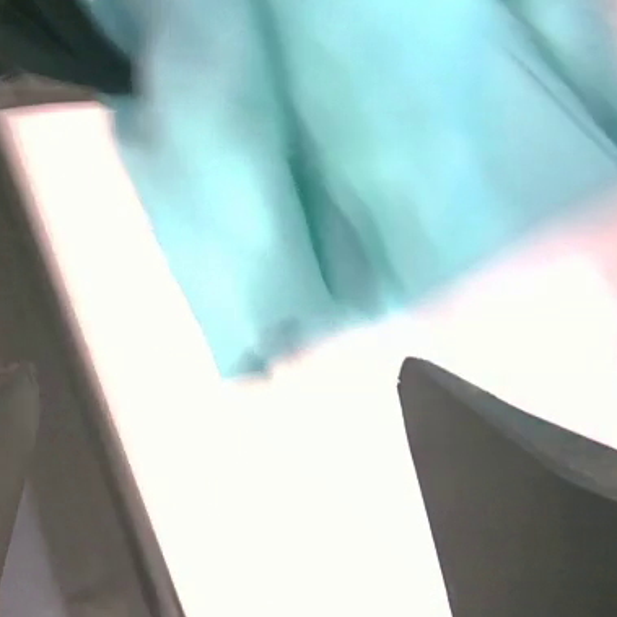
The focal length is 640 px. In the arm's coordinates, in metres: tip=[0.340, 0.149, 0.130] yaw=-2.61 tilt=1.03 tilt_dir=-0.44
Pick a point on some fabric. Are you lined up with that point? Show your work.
Fabric: at (381, 90)
Where the gripper would land if lowered vertically: (449, 329)
Error right in the image ≈ -0.029 m
Error up in the image ≈ 0.093 m
Image right, in the arm's axes = (cos(yaw), sin(yaw)) = (cos(-2.61), sin(-2.61)) = (-0.862, -0.507)
Image up, in the arm's axes = (-sin(yaw), cos(yaw)) = (0.507, -0.862)
Move = error right × image right + error up × image up = -0.029 × (-0.862, -0.507) + 0.093 × (0.507, -0.862) = (0.072, -0.065) m
Goal = tip + move = (0.340, 0.149) + (0.072, -0.065) = (0.412, 0.084) m
Length of the move = √(0.072² + (-0.065)²) = 0.097 m
Lined up (within 0.02 m)? 0.097 ≥ 0.02, so no
